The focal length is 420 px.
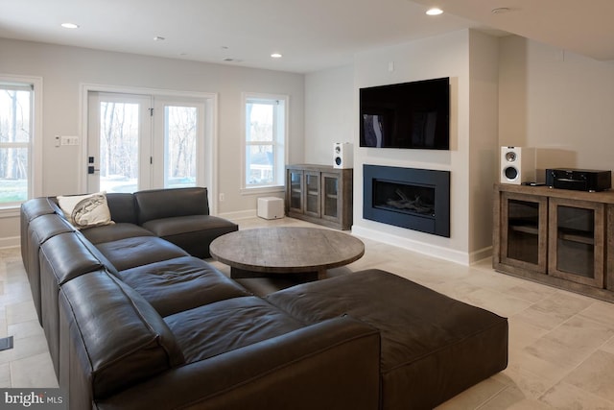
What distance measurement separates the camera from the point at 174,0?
3578 millimetres

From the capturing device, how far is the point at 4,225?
5.12 metres

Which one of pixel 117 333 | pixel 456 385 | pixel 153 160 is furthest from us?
pixel 153 160

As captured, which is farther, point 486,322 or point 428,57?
point 428,57

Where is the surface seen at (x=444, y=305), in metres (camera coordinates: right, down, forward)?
(0.74, 0.54, 2.28)

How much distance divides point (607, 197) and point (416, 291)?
204 cm

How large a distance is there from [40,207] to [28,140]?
229cm

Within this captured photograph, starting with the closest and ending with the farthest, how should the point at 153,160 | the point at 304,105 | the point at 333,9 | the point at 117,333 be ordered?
the point at 117,333
the point at 333,9
the point at 153,160
the point at 304,105

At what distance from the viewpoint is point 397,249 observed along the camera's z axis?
514 cm

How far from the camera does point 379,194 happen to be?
554cm

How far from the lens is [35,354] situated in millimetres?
2535

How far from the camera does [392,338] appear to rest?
192 cm

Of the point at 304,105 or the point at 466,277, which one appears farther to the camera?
the point at 304,105

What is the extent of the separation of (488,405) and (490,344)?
29 cm

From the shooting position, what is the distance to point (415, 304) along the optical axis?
2277 millimetres

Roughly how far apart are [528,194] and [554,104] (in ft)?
3.55

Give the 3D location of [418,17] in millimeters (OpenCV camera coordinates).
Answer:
(1040, -1741, 3955)

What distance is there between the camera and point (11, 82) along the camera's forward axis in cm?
501

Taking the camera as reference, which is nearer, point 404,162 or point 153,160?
point 404,162

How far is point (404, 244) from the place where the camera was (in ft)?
17.1

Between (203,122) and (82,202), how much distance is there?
2.85m

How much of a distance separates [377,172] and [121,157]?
356 cm

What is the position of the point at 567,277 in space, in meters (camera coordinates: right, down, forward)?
(2.26, 0.63, 3.68)
